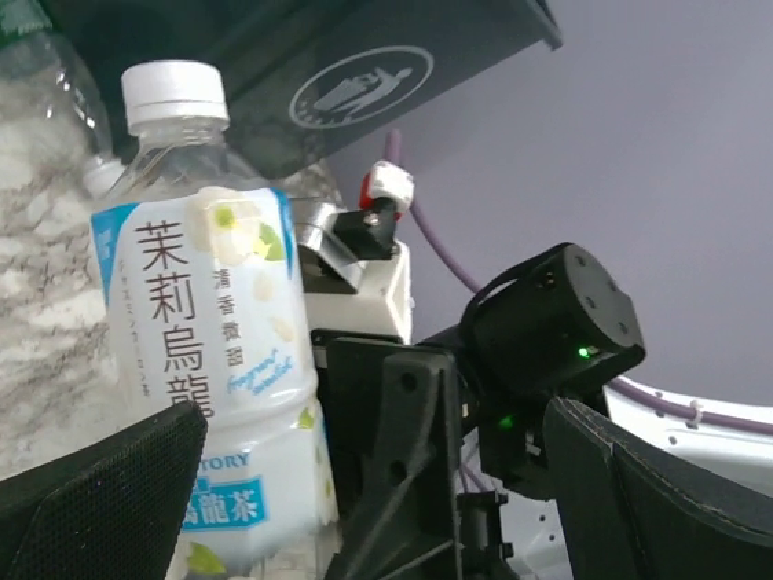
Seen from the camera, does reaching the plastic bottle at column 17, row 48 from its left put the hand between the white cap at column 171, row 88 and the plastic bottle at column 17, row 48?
no
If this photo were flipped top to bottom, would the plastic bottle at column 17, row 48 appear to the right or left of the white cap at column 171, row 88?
left
